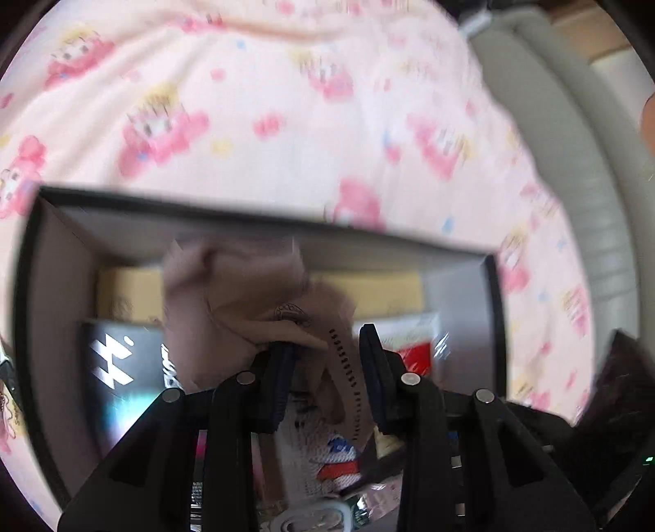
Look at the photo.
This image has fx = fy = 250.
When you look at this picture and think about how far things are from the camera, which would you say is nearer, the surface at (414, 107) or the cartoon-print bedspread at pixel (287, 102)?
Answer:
the cartoon-print bedspread at pixel (287, 102)
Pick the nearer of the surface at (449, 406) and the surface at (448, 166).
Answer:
the surface at (449, 406)
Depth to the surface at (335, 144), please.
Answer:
~22.4 centimeters
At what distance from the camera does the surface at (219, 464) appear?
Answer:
~4.3 centimeters
